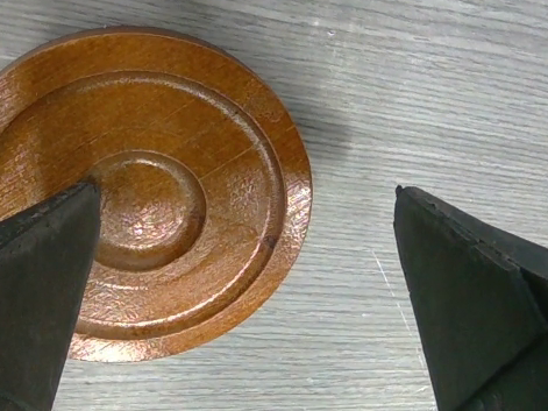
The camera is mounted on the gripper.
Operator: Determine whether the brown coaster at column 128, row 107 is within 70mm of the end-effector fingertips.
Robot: yes
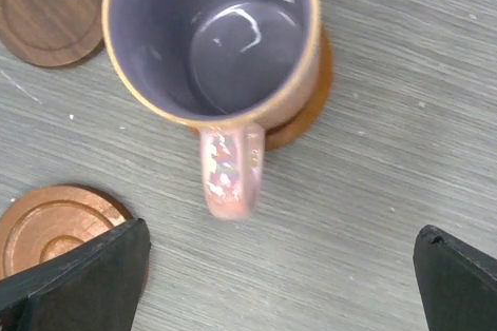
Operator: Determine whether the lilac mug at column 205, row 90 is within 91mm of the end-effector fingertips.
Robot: no
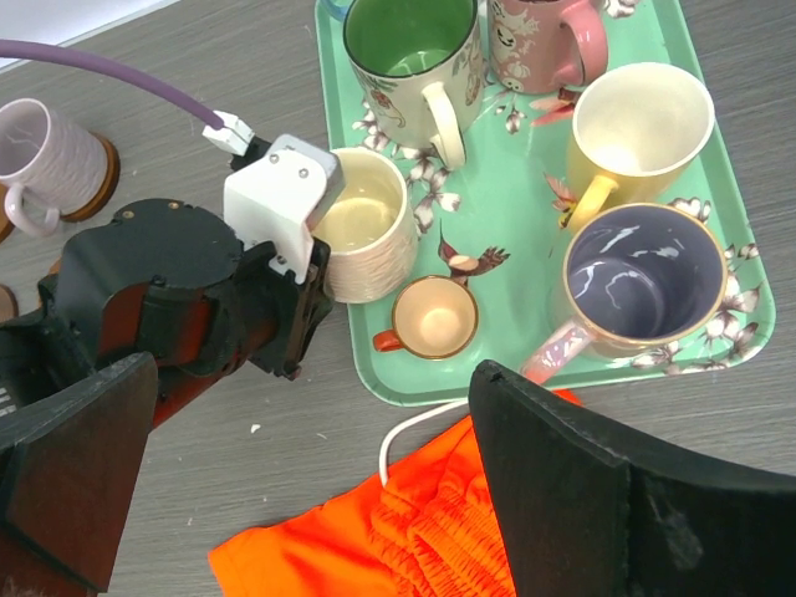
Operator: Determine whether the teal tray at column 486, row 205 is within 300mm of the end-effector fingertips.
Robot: no
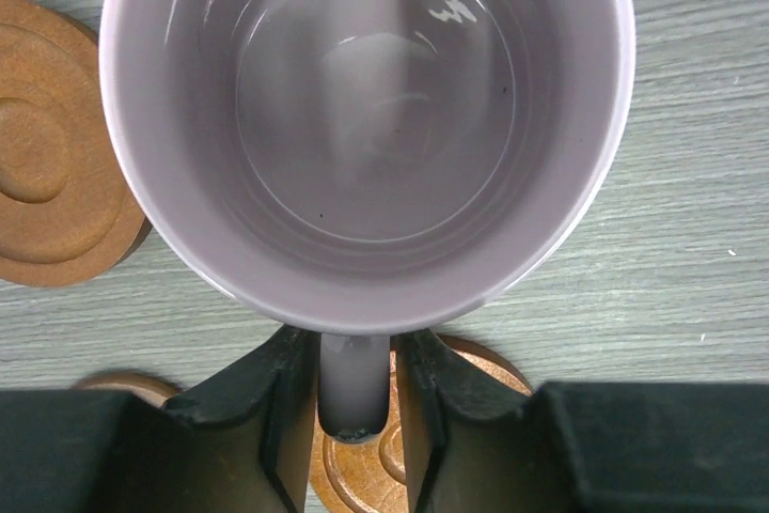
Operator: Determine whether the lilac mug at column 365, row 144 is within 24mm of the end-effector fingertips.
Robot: no
